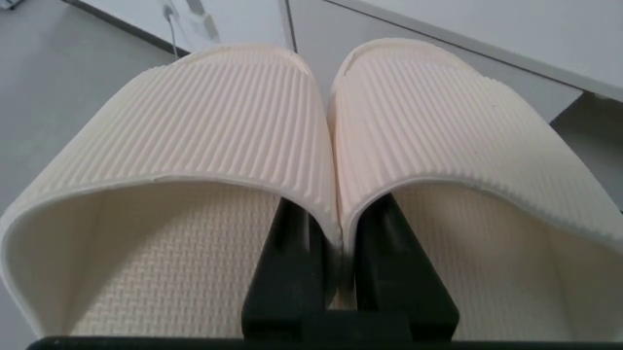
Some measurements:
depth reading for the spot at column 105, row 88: 1.25 m
